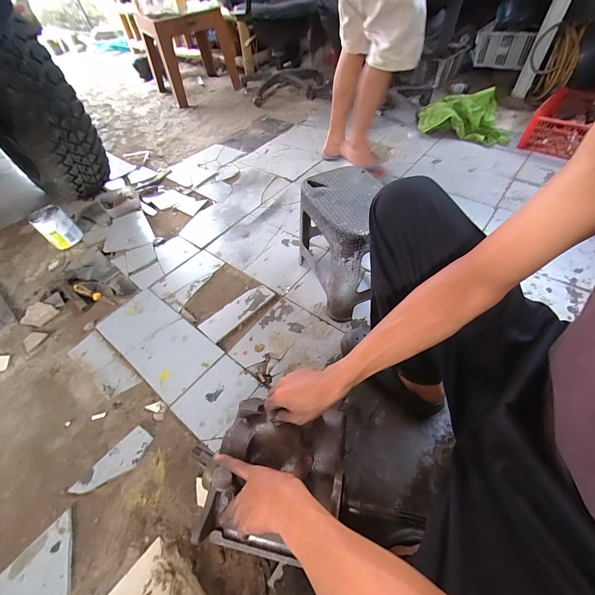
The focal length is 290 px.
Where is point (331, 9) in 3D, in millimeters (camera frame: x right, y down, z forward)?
(217, -1841, 1860)

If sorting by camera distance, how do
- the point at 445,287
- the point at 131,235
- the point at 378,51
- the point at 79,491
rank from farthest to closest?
the point at 131,235, the point at 378,51, the point at 79,491, the point at 445,287

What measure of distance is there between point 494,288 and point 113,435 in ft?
2.787

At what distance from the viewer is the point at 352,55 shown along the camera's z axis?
1.096 meters

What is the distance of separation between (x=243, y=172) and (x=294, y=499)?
140.6 cm

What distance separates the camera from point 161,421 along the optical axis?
0.719 metres

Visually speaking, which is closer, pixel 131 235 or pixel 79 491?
pixel 79 491

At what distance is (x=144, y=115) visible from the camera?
1980 mm

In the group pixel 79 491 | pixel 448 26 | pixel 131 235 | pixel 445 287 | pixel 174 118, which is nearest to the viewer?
pixel 445 287

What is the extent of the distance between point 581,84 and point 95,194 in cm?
237.3

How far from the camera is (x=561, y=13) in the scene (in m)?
1.415

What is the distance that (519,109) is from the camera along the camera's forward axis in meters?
1.610

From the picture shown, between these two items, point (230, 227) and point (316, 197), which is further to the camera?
point (230, 227)

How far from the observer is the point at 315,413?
44.5 centimetres

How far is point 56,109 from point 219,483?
49.16 inches

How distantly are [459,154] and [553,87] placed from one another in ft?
2.421

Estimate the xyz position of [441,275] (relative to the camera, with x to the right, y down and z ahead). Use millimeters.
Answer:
(189, -29, 381)

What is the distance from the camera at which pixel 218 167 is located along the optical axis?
145.8 cm

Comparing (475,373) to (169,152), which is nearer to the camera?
(475,373)

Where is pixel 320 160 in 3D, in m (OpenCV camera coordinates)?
(0.112, -0.681, 1.440)

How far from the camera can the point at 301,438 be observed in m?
0.493

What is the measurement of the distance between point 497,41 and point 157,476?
2.628 metres

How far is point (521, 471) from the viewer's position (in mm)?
309
